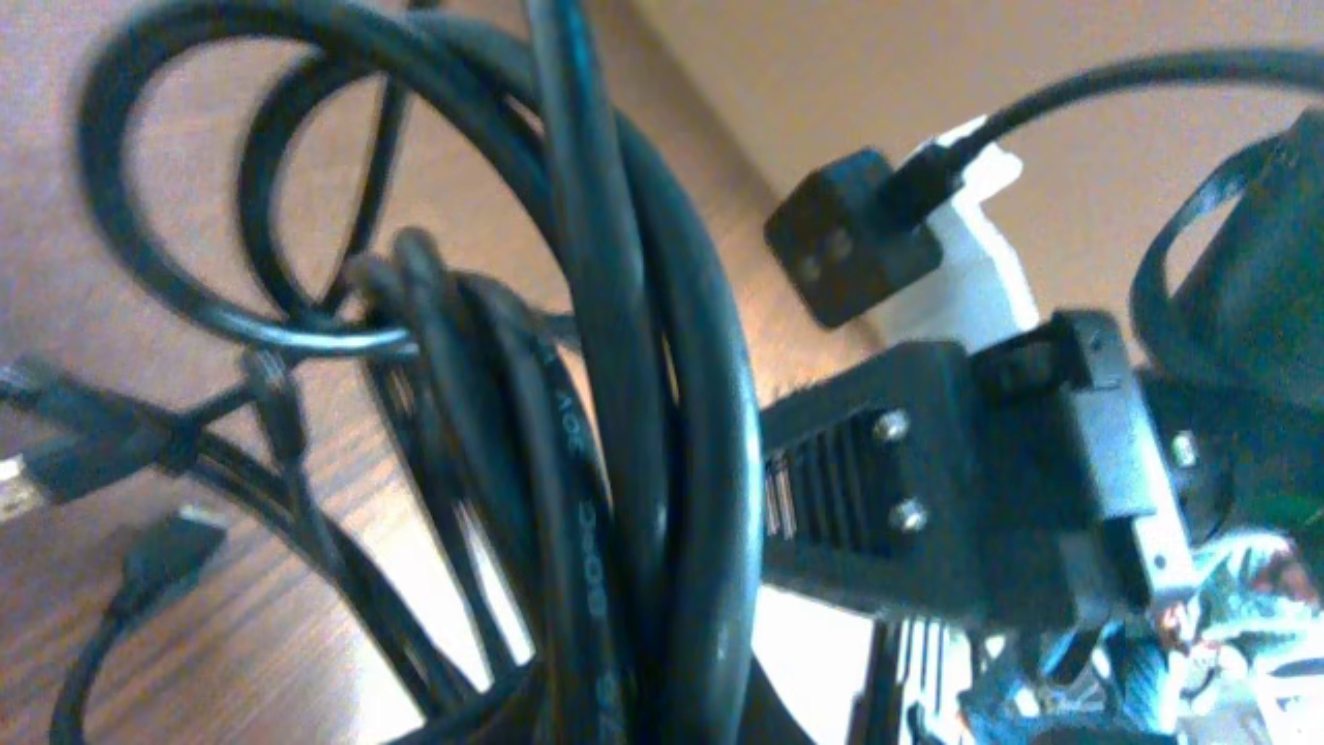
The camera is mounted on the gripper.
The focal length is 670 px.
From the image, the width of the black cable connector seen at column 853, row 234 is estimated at 40 mm.
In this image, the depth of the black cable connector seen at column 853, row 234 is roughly 190 mm.
